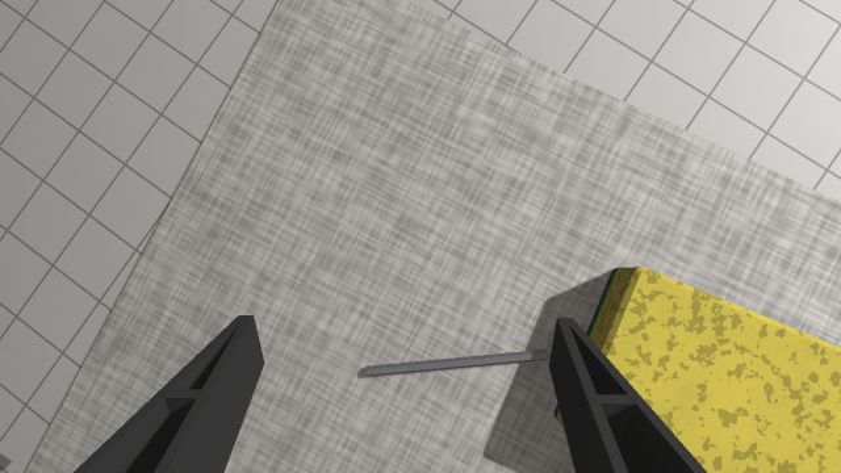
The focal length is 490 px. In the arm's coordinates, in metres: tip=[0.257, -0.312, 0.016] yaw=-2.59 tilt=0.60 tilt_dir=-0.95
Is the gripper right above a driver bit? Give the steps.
Driver bit: pixel (456, 363)
Going straight down, the gripper lands at: (428, 308)
Error right in the picture: about 0.013 m
Error up in the picture: about -0.025 m
Picture right, in the arm's axes = (cos(yaw), sin(yaw)) = (cos(-2.59), sin(-2.59)) = (-0.852, -0.524)
Picture up, in the arm's axes = (-sin(yaw), cos(yaw)) = (0.524, -0.852)
Move = error right * picture right + error up * picture up = 0.013 * (-0.852, -0.524) + (-0.025) * (0.524, -0.852) = (-0.024, 0.014) m
Target = tip + move = (0.257, -0.312) + (-0.024, 0.014) = (0.233, -0.298) m
Length of the move = sqrt((-0.024)^2 + 0.014^2) = 0.028 m
Lined up (within 0.02 m)? 0.028 >= 0.02, so no
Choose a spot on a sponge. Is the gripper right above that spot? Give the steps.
Sponge: pixel (723, 375)
Going straight down, the gripper lands at: (428, 308)
Error right in the picture: about 0.115 m
Error up in the picture: about -0.021 m
Picture right, in the arm's axes = (cos(yaw), sin(yaw)) = (cos(-2.59), sin(-2.59)) = (-0.852, -0.524)
Picture up, in the arm's axes = (-sin(yaw), cos(yaw)) = (0.524, -0.852)
Move = error right * picture right + error up * picture up = 0.115 * (-0.852, -0.524) + (-0.021) * (0.524, -0.852) = (-0.109, -0.042) m
Target = tip + move = (0.257, -0.312) + (-0.109, -0.042) = (0.148, -0.354) m
Length of the move = sqrt((-0.109)^2 + (-0.042)^2) = 0.117 m
Lined up (within 0.02 m)? 0.117 >= 0.02, so no
